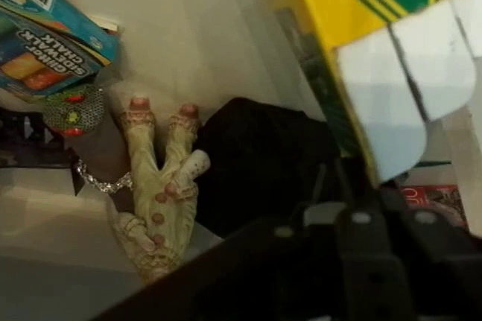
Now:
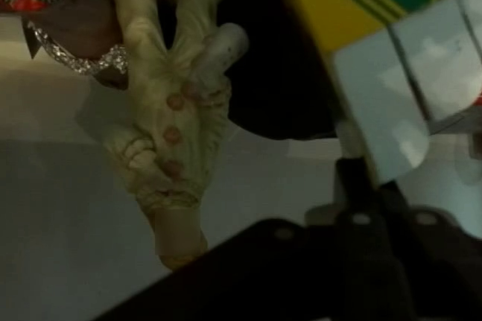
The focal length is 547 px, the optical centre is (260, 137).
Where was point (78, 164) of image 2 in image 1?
[103, 283]
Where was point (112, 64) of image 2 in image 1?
[124, 184]
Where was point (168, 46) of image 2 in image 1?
[159, 168]
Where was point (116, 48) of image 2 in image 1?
[128, 174]
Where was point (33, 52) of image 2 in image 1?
[76, 189]
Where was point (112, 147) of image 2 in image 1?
[119, 226]
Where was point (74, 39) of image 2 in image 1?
[100, 165]
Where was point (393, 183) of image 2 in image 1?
on the gripper
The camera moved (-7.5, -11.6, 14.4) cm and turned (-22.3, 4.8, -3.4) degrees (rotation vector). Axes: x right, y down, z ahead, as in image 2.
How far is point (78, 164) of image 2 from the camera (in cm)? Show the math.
In image 1: (103, 283)
Lens distortion: small
With the camera's turn undone = (103, 283) rotated by (22.3, -4.8, 3.4) degrees = (54, 56)
Disparity in y = 56 − 164 = -108 px
Pixels from centre = 56 − 137 = -81 px
Depth = (focal length × move down − pixels from centre × move ahead) ÷ disparity = (547 × (-11.6) − (-81) × 14.4) ÷ (-108) = (-6345.2 − (-1166.4)) ÷ (-108) = -5178.8 ÷ (-108) = 48.0 cm
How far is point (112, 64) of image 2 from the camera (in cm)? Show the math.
In image 1: (124, 184)
Lens distortion: small
With the camera's turn undone = (124, 184) rotated by (22.3, -4.8, 3.4) degrees = (70, -46)
Disparity in y = -46 − 64 = -110 px
Pixels from centre = -46 − 137 = -183 px
Depth = (focal length × move down − pixels from centre × move ahead) ÷ disparity = (547 × (-11.6) − (-183) × 14.4) ÷ (-110) = (-6345.2 − (-2635.2)) ÷ (-110) = -3710 ÷ (-110) = 33.7 cm
